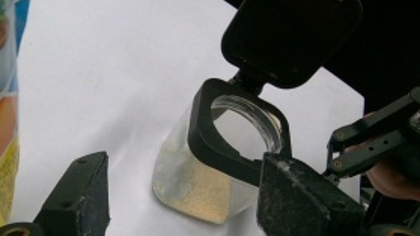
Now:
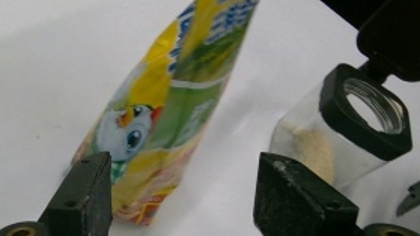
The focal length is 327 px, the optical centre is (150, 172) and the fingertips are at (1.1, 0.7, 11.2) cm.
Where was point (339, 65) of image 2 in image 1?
[206, 81]
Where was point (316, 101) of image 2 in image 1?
[187, 128]
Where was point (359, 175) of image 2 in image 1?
[243, 209]
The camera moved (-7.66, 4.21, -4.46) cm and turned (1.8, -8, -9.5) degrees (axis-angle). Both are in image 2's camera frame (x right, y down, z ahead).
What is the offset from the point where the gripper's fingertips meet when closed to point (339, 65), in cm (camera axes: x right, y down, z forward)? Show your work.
Same point in image 1: (206, 81)
Lens distortion: small
Corrected for the turn = (206, 81) rotated by (-1.8, 8, 9.5) degrees = (268, 103)
Shift in x = 268 - 339 = -71 px
Pixels from centre = 268 - 150 = 118 px
Depth = (focal length * move right - pixels from centre * move ahead) / shift = (327 * (-7.66) - 118 * (-4.46)) / (-71) = (-2504.82 - (-526.28)) / (-71) = -1978.54 / (-71) = 27.9 cm
Right of the camera ≈ 16.3 cm
Down from the camera ≈ -9.3 cm
From the fingertips = (right, down, depth) - fingertips = (16.3, -9.3, 27.9) - (1.1, 0.7, 11.2) = (15.2, -10.0, 16.7) cm
Between the fingers? no
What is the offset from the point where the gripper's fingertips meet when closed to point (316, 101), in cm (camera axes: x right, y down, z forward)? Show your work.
Same point in image 1: (187, 128)
Lens distortion: small
Corrected for the turn = (187, 128) rotated by (-1.8, 8, 9.5) degrees = (240, 148)
Shift in x = 240 - 316 = -76 px
Pixels from centre = 240 - 150 = 90 px
Depth = (focal length * move right - pixels from centre * move ahead) / shift = (327 * (-7.66) - 90 * (-4.46)) / (-76) = (-2504.82 - (-401.4)) / (-76) = -2103.42 / (-76) = 27.7 cm
Right of the camera ≈ 14.3 cm
Down from the camera ≈ -6.0 cm
From the fingertips = (right, down, depth) - fingertips = (14.3, -6.0, 27.7) - (1.1, 0.7, 11.2) = (13.2, -6.7, 16.5) cm
Between the fingers? no
